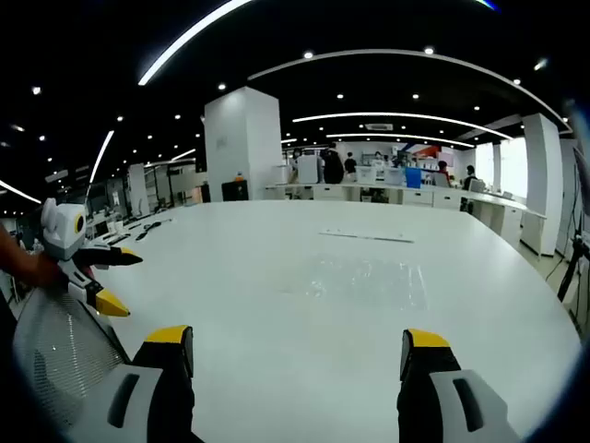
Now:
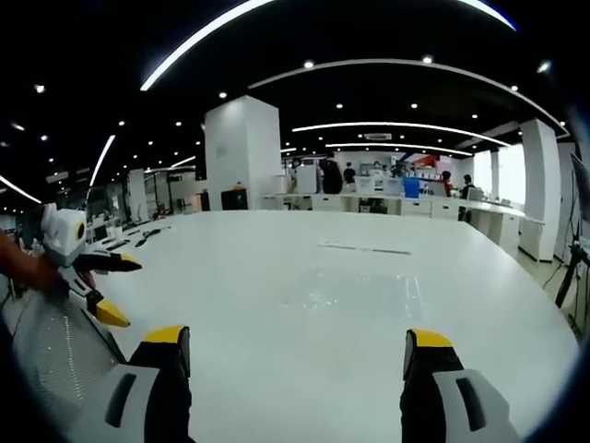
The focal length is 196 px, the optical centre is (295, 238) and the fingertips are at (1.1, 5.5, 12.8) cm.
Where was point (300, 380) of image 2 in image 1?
[301, 371]
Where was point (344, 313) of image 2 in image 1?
[345, 302]
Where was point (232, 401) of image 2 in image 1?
[234, 392]
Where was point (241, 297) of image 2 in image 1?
[243, 286]
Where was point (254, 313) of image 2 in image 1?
[256, 302]
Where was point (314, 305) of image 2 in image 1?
[316, 293]
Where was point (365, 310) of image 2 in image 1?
[367, 298]
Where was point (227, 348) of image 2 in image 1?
[228, 338]
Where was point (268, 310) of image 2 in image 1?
[270, 299]
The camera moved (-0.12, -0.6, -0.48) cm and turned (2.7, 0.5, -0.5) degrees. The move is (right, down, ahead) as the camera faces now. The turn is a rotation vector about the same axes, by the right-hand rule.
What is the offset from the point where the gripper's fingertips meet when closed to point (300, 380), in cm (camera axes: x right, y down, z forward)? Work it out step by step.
In image 1: (301, 371)
Lens distortion: too large to triangulate
Depth ≈ 18.1 cm
Right of the camera ≈ 0.5 cm
Down from the camera ≈ 16.2 cm
Offset = (right, down, depth) - fingertips = (0.5, 16.2, 18.1) - (1.1, 5.5, 12.8) = (-0.6, 10.7, 5.3) cm
Would the fingertips close on that exact spot? no
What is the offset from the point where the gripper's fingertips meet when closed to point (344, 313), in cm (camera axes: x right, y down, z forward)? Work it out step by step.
In image 1: (345, 302)
Lens distortion: small
Without the rotation = (345, 302) rotated by (-2.7, -0.5, 0.5) degrees = (343, 313)
Shift in x = 343 - 344 = -1 px, too small to triangulate
Depth ≈ 30.1 cm
Right of the camera ≈ 8.1 cm
Down from the camera ≈ 12.4 cm
Offset = (right, down, depth) - fingertips = (8.1, 12.4, 30.1) - (1.1, 5.5, 12.8) = (7.0, 6.9, 17.3) cm
Would the fingertips close on that exact spot? no
